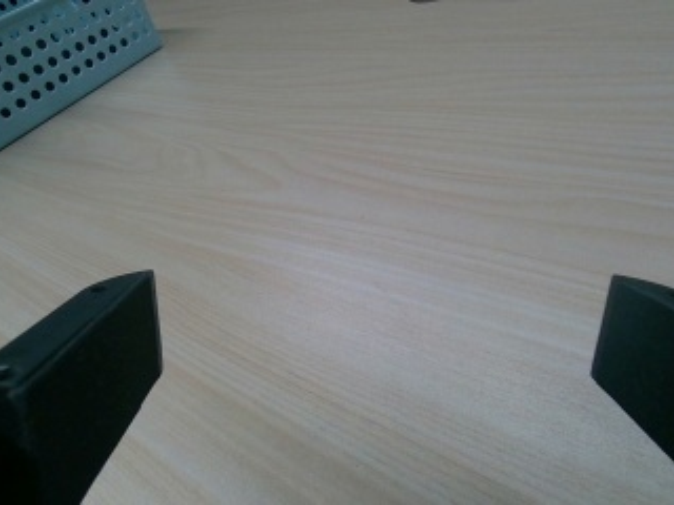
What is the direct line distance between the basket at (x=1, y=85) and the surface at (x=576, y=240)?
about 43.9 cm

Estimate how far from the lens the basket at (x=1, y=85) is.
about 37.2 cm

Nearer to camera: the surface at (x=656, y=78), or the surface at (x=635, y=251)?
the surface at (x=635, y=251)

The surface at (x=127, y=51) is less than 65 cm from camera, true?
yep

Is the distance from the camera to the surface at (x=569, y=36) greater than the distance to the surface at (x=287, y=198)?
yep

